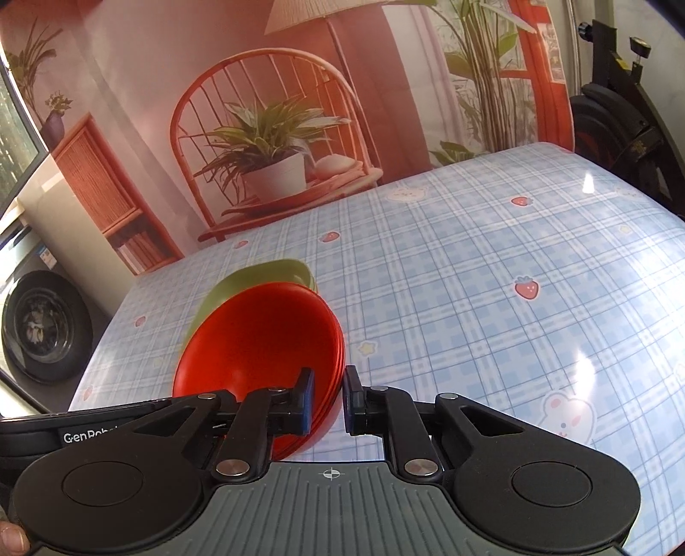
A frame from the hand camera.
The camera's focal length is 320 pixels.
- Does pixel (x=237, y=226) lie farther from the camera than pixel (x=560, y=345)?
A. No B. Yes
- B. Yes
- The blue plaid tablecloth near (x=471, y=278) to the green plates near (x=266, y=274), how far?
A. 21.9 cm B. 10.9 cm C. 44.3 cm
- A. 21.9 cm
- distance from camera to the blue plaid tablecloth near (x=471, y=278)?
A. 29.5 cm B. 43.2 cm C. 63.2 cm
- A. 29.5 cm
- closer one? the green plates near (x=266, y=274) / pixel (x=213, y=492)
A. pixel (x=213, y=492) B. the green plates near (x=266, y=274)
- A. pixel (x=213, y=492)
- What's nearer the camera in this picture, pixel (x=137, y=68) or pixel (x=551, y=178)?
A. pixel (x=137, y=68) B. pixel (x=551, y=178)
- B. pixel (x=551, y=178)
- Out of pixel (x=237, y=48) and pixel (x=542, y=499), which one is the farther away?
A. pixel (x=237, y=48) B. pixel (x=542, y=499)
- A. pixel (x=237, y=48)
